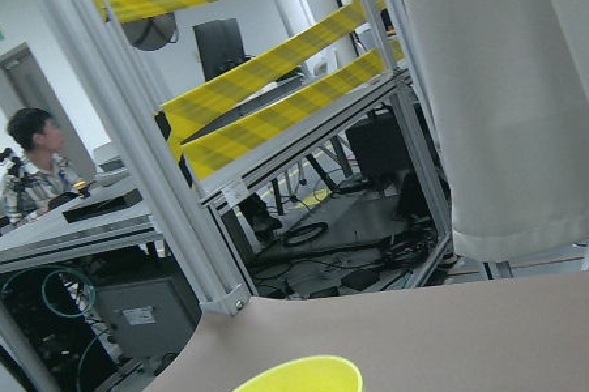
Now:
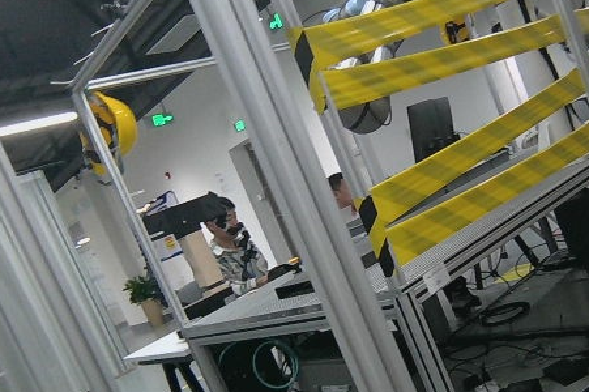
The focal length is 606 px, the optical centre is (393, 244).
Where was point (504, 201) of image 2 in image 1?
[296, 121]
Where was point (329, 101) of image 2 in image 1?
[111, 13]
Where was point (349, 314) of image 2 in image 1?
[159, 190]
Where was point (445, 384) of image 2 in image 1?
[248, 290]
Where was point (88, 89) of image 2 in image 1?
out of view
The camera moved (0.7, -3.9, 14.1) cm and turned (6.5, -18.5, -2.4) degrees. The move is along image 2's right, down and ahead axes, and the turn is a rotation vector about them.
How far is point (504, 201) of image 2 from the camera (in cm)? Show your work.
Match in image 1: (296, 121)
Lens distortion: small
Without the rotation = (296, 121) rotated by (-6.5, 18.5, 2.4) degrees = (497, 192)
Disparity in y = 192 - 201 = -9 px, too small to triangulate
Estimated depth ≈ 169.9 cm
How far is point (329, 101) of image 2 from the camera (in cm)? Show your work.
Match in image 1: (111, 13)
Lens distortion: small
Without the rotation = (111, 13) rotated by (-6.5, 18.5, 2.4) degrees = (337, 99)
Disparity in x = 337 - 329 = 8 px, too small to triangulate
Estimated depth ≈ 129.4 cm
